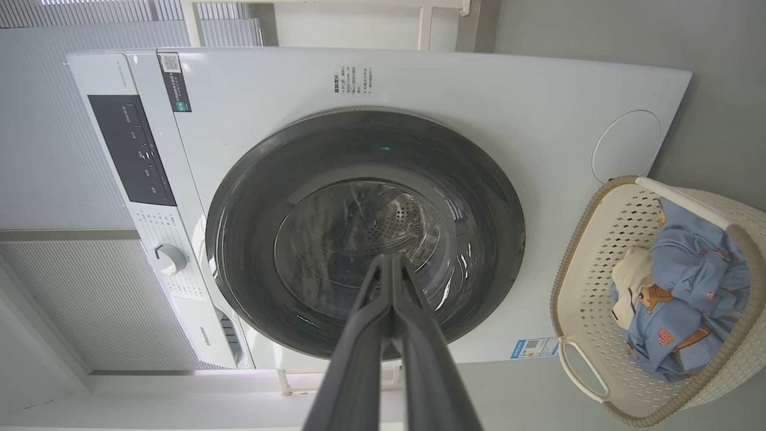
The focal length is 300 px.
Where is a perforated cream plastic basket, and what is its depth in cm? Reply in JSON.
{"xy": [618, 226], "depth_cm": 41.1}
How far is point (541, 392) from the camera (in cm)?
75.5
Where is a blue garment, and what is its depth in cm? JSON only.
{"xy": [701, 273], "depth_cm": 28.7}
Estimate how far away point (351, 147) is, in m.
0.355
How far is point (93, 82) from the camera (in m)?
0.332
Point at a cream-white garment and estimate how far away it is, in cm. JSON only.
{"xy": [631, 277], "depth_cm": 38.8}
